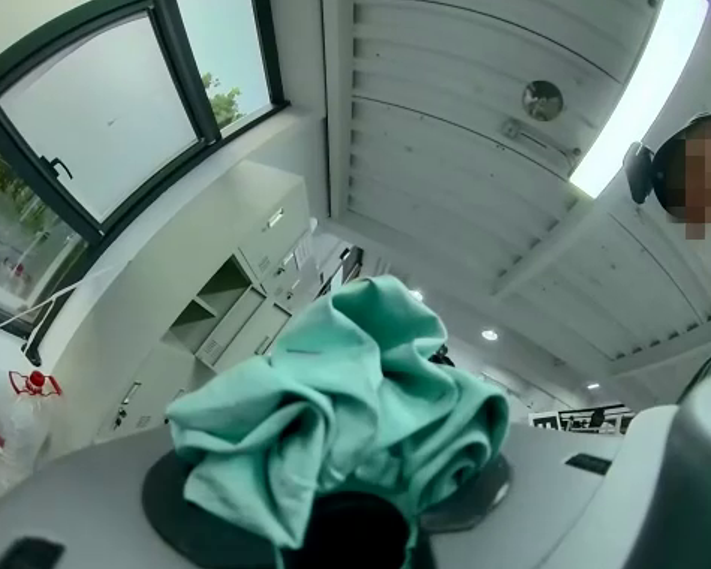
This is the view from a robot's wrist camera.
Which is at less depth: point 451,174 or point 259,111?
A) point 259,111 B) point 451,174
A)
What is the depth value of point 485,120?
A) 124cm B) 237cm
A)
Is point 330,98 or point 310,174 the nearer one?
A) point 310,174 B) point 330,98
B)
